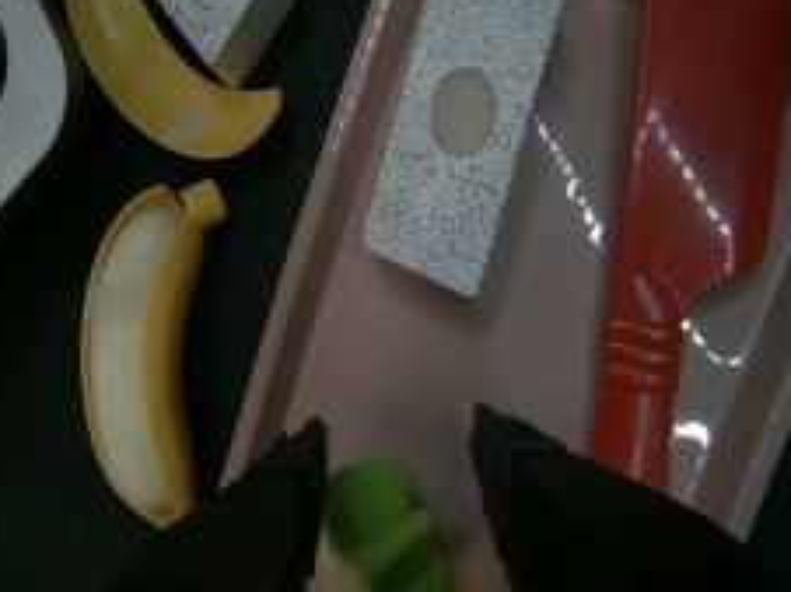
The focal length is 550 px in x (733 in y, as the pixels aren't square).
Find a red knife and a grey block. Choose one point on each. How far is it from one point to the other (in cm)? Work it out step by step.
Red knife: at (673, 246), depth ≈ 15.6 cm
Grey block: at (453, 155), depth ≈ 15.8 cm
Offset in the image plane ≈ 6.6 cm
Depth offset = 15.8 - 15.6 = 0.2 cm
Total distance = √(offset in the image plane² + depth offset²) = √(6.6² + 0.2²) = 6.6 cm
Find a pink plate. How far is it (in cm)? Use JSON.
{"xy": [533, 359], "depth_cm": 17.5}
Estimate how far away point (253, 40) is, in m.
0.18
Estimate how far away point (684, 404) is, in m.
0.17
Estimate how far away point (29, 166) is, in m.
0.18
